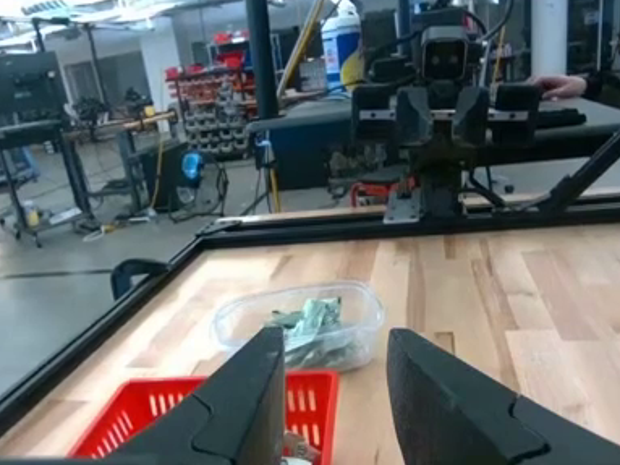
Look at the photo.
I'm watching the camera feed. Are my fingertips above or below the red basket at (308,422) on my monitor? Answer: The fingertips appear above the red basket at (308,422) in the image.
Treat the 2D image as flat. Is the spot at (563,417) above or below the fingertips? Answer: In the 2D image, the spot at (563,417) is below the fingertips.
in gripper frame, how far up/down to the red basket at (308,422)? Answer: It's 13.6 cm down.
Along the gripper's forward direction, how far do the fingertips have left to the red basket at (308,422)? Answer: 15.7 cm more.
